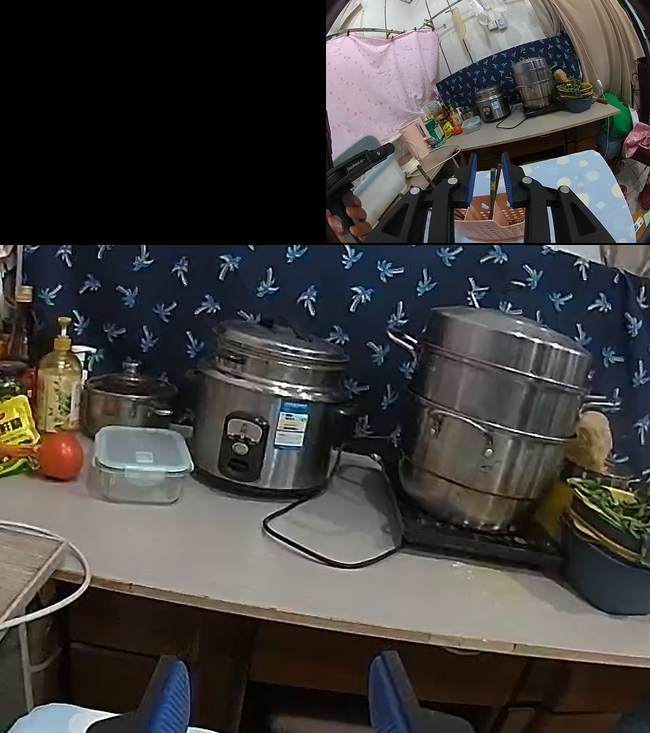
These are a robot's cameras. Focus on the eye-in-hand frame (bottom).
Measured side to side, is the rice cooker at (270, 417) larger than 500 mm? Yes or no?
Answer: no
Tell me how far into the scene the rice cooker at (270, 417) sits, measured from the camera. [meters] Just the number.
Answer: 0.894
